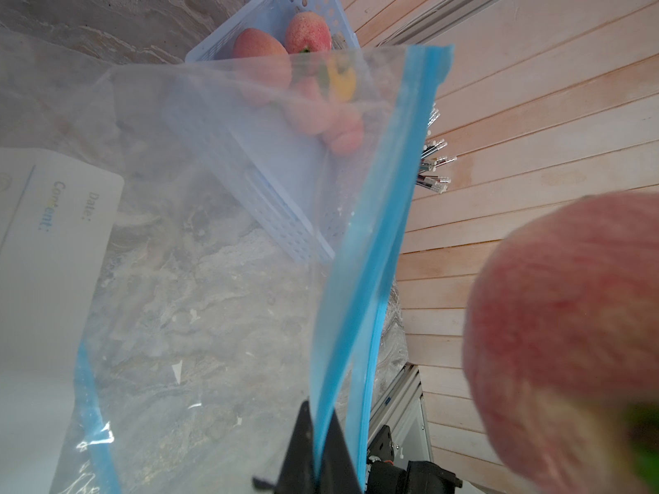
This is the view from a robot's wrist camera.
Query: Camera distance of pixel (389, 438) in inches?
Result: 21.0 inches
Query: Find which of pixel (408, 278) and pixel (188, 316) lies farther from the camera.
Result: pixel (408, 278)
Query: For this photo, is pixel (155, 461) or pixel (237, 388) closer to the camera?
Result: pixel (155, 461)
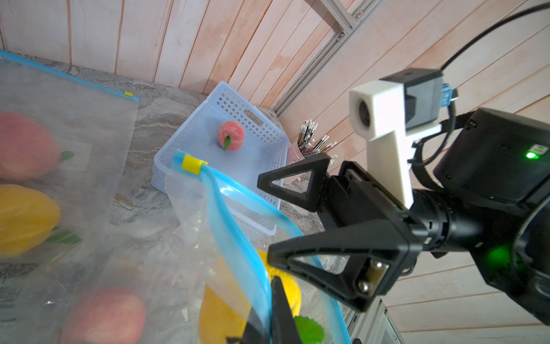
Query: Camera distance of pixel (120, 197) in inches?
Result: 12.6 inches
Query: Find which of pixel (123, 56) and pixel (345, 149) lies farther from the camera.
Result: pixel (345, 149)
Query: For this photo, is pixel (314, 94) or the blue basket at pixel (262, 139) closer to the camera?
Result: the blue basket at pixel (262, 139)
